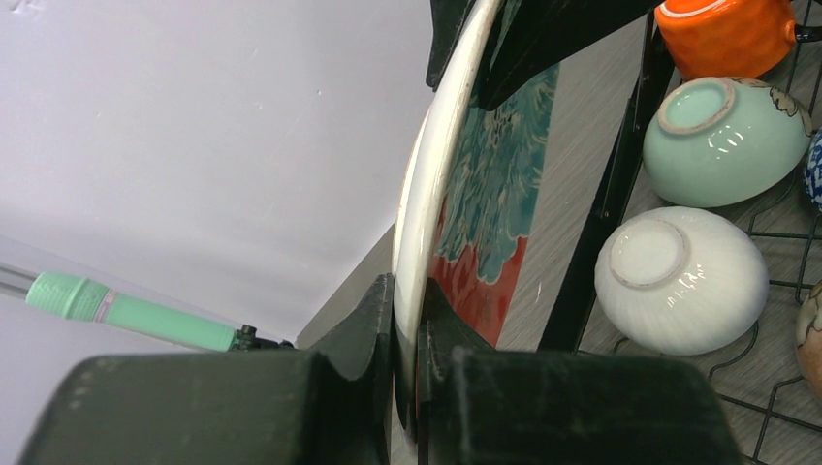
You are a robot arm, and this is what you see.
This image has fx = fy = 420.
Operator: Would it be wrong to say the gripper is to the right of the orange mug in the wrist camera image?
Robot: yes
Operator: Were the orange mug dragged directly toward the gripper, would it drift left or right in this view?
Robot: left
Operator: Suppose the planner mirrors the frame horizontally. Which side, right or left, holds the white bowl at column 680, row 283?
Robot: left
